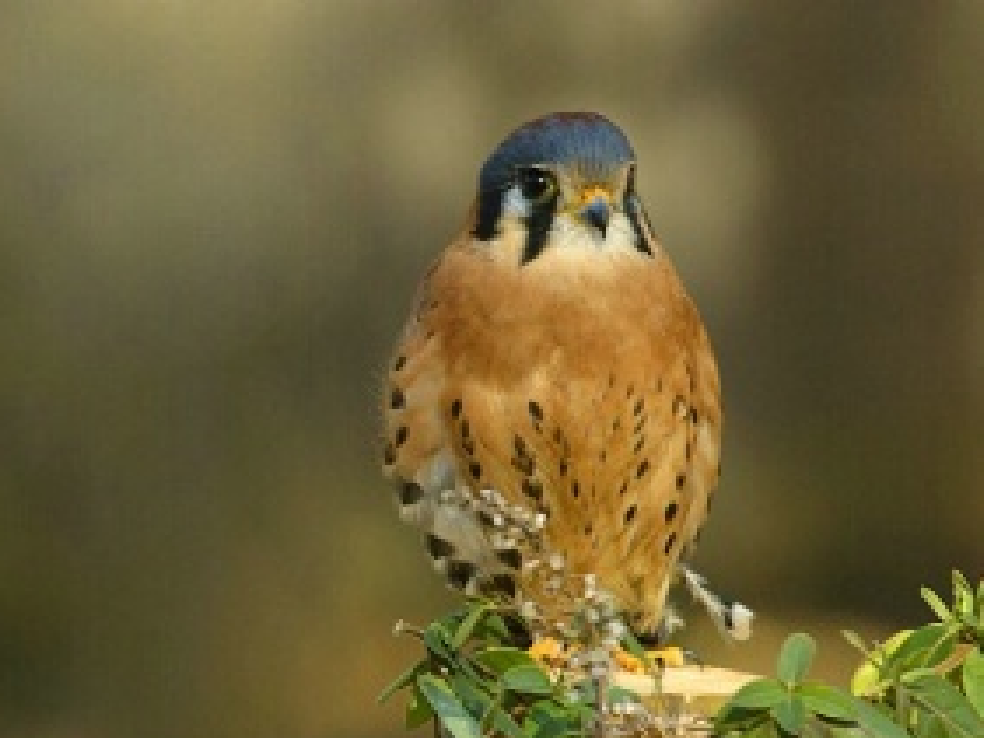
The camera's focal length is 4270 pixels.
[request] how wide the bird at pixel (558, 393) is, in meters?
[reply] 0.08
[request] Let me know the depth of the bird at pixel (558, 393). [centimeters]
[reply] 99
